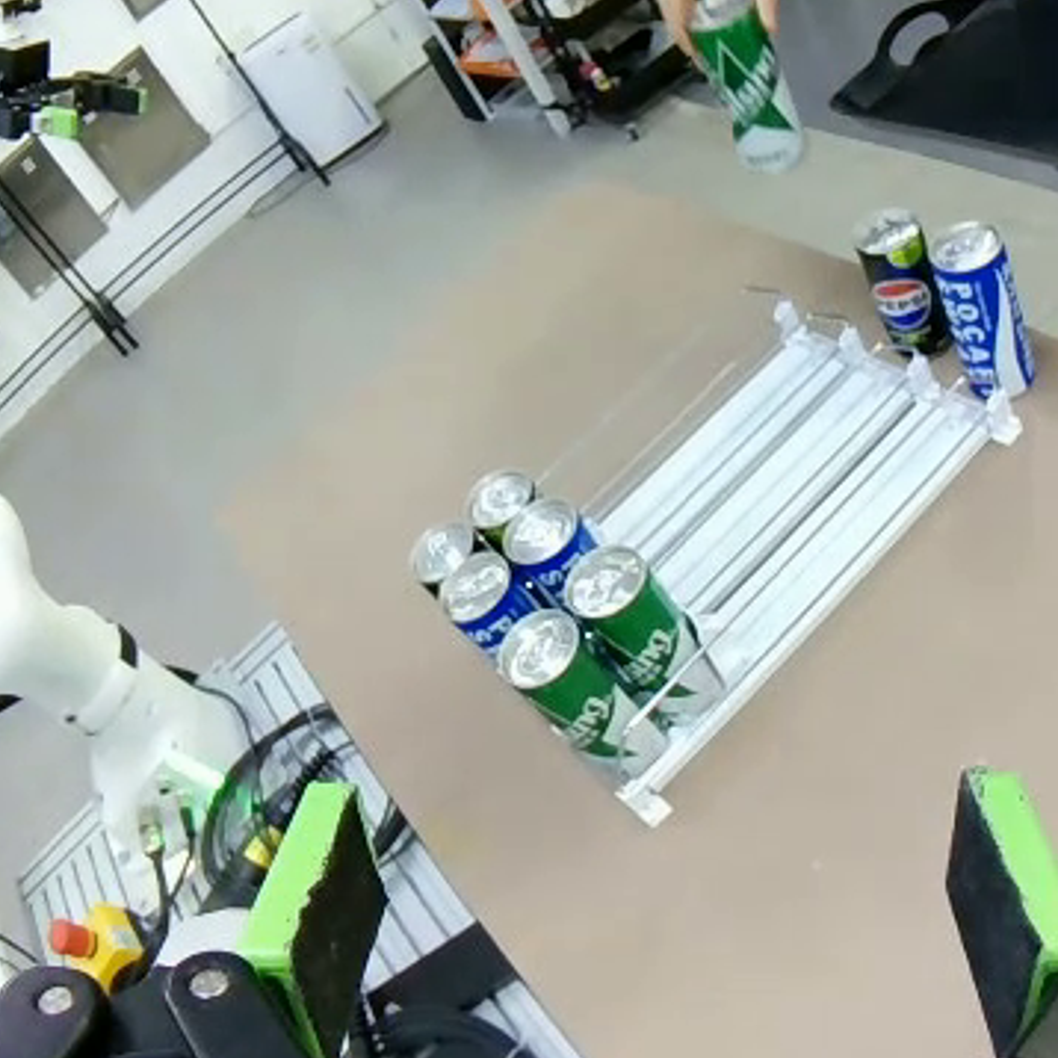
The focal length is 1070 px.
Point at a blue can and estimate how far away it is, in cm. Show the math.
Position in the image: (486, 598)
Edge pixels: (459, 628), (513, 573)
Size in pixels = sqrt((513 - 459)^2 + (628 - 573)^2) = 77 px
Real size ≈ 4.8 cm
Distance from the camera = focal length * real size / size in pixels = 1070 * 4.8 / 77 = 66.7 cm
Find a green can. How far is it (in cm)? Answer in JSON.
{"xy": [616, 595], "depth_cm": 60.7}
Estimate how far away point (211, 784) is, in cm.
99.0
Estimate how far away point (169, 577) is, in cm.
266.7
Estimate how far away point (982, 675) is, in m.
0.640
